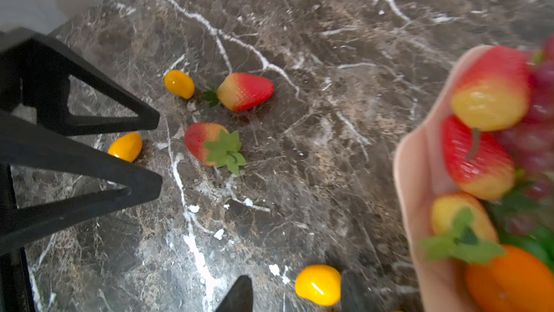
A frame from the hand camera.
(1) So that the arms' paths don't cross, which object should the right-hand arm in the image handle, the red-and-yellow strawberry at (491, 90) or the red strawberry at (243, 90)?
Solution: The red-and-yellow strawberry
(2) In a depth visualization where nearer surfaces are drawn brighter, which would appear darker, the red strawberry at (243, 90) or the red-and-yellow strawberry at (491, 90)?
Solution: The red strawberry
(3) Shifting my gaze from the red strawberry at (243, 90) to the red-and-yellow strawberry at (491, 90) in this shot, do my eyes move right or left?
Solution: Right
